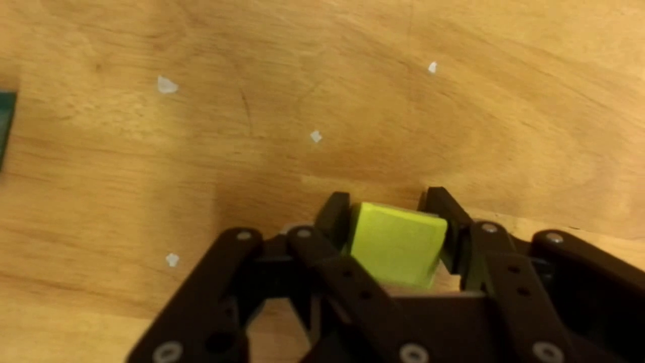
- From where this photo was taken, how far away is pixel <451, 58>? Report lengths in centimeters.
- Approx. 16.3 cm.
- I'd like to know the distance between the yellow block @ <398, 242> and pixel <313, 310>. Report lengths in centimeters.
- Approx. 5.3 cm.
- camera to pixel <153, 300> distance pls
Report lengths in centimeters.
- Approx. 16.2 cm.
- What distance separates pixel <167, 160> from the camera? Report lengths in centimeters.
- Approx. 15.4 cm.
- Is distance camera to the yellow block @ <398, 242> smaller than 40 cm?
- Yep.
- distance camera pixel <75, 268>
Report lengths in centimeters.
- Approx. 15.6 cm.
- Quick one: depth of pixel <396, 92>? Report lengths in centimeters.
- Approx. 16.2 cm.
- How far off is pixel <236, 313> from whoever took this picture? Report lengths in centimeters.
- Approx. 9.2 cm.
